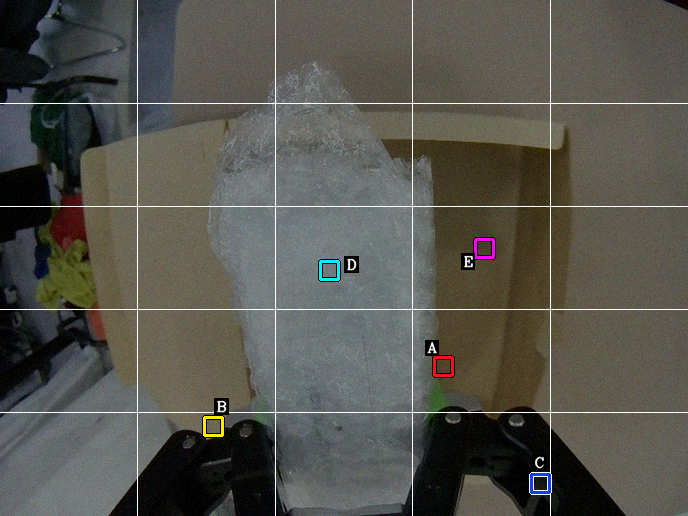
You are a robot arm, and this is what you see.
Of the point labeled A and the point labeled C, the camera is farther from the point labeled A.
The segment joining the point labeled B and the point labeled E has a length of 25 cm.
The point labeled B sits 28 cm from the camera.
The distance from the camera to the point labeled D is 9 cm.
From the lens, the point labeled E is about 28 cm away.
